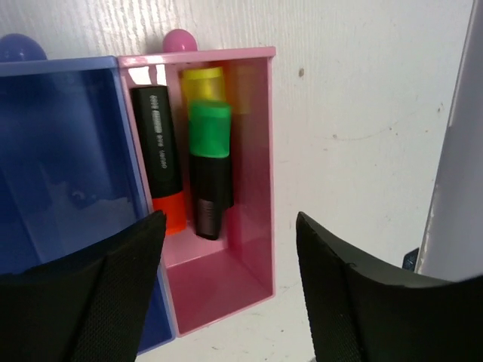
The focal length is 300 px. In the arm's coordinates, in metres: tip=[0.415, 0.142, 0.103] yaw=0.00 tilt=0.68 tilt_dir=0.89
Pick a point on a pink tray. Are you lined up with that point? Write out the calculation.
Pink tray: at (222, 277)
Spot straight below the gripper: (185, 174)
Offset right in the picture ≈ 0.020 m
Offset up in the picture ≈ -0.084 m
Picture right, in the arm's axes = (cos(yaw), sin(yaw)) = (cos(0.00), sin(0.00)) = (1.000, 0.000)
Picture up, in the arm's axes = (-sin(yaw), cos(yaw)) = (0.000, 1.000)
Move = offset right × picture right + offset up × picture up = 0.020 × (1.000, 0.000) + (-0.084) × (0.000, 1.000) = (0.020, -0.084) m
Goal = tip + move = (0.415, 0.142) + (0.020, -0.084) = (0.435, 0.058) m
Length of the move = √(0.020² + (-0.084)²) = 0.086 m
Lined up (within 0.02 m)? 0.086 ≥ 0.02, so no
